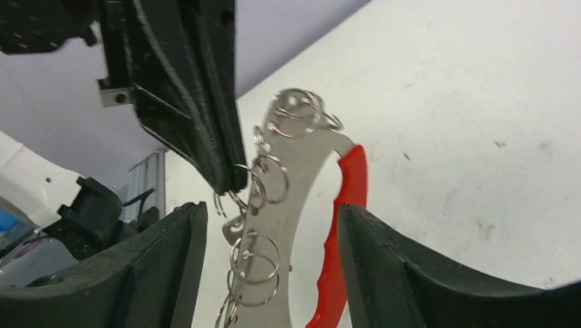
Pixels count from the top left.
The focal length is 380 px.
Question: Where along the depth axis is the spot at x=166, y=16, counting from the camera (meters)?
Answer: It's roughly 0.164 m from the lens.

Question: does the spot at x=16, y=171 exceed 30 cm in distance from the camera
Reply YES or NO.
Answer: YES

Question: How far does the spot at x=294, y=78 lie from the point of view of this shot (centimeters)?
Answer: It's about 68.2 cm away.

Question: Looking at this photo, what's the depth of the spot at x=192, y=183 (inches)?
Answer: Estimated at 24.9 in.

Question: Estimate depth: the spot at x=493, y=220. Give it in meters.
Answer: 0.326 m from the camera.

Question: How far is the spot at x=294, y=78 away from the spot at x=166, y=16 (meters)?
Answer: Looks like 0.529 m.

